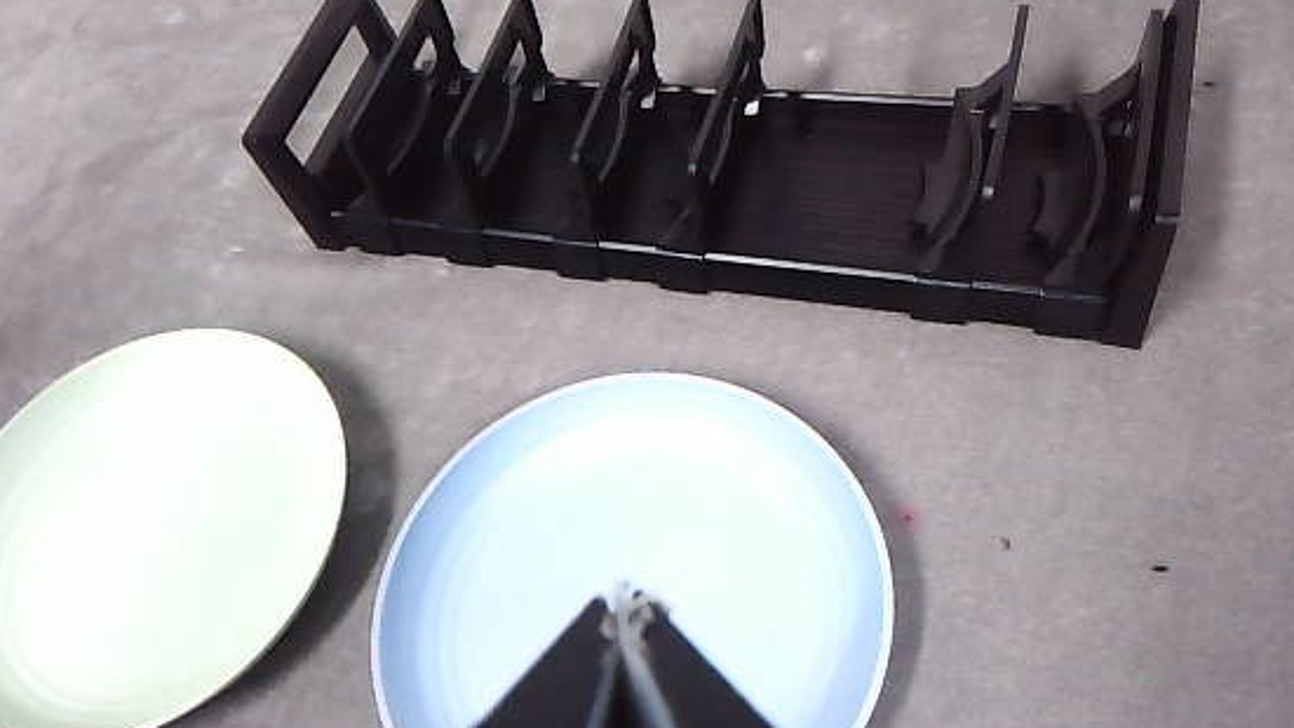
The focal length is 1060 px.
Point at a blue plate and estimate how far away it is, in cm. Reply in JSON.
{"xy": [632, 562], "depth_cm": 43.5}
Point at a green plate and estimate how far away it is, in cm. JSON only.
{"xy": [132, 531], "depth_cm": 49.4}
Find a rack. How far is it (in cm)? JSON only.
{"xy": [731, 163], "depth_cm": 52.3}
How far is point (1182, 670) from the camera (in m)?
0.371
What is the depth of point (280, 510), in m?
0.482
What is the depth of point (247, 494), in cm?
49.0
